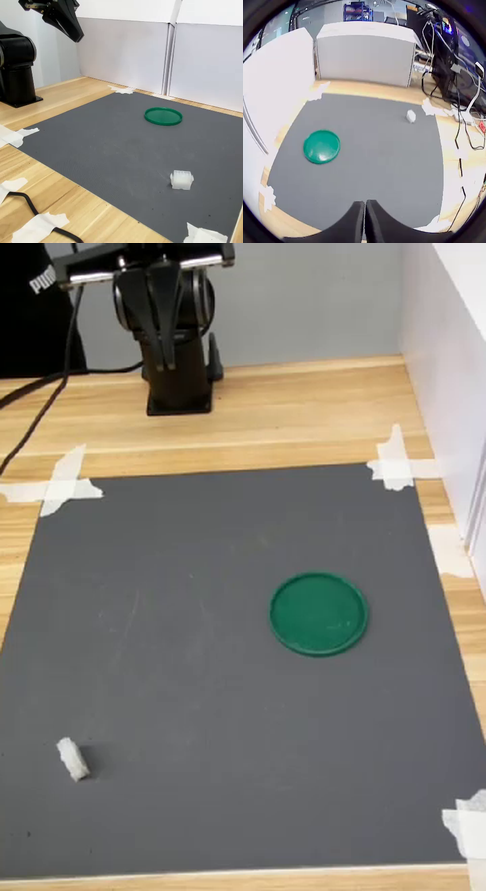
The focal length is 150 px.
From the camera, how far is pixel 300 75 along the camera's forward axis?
0.392 metres

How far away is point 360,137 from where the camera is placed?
0.320 metres

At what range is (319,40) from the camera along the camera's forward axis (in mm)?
387

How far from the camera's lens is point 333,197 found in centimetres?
22.1

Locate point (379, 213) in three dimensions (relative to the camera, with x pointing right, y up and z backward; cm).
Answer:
(0.7, -4.4, -5.4)

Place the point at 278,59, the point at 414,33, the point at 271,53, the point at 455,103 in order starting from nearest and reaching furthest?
the point at 271,53 < the point at 278,59 < the point at 414,33 < the point at 455,103

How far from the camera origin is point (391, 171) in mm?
262

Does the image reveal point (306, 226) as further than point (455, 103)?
No

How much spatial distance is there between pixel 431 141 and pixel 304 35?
1.608 ft

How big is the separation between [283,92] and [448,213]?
0.522 m

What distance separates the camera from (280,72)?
0.916 feet

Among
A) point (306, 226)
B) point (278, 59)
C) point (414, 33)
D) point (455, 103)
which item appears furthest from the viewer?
point (455, 103)

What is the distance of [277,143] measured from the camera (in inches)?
11.75

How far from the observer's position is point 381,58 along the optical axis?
0.418 meters

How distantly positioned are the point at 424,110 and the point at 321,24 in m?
4.209

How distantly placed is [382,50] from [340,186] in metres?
0.392

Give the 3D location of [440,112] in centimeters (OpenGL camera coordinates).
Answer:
(24.0, 3.0, -38.8)

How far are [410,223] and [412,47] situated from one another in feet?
1.529

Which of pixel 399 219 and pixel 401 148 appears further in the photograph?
pixel 401 148

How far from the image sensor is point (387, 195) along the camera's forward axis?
0.226 metres

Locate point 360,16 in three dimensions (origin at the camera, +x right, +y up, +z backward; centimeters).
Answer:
(-12.5, 338.5, -308.4)

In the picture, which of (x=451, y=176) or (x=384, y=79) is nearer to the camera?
(x=451, y=176)

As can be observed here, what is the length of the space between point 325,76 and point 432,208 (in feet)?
1.816
